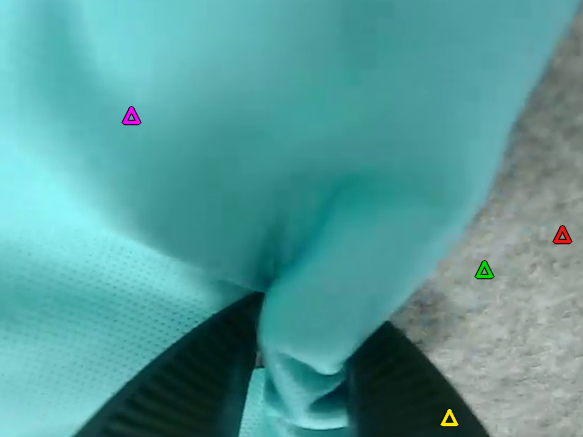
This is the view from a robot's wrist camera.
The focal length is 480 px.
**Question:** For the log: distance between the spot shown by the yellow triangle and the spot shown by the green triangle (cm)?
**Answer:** 4.3 cm.

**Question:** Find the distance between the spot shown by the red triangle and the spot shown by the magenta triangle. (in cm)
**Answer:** 9.9 cm.

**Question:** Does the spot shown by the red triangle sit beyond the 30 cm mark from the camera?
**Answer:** No.

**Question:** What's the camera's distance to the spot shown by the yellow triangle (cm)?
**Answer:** 8.6 cm.

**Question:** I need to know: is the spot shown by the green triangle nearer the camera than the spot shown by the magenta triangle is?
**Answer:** No.

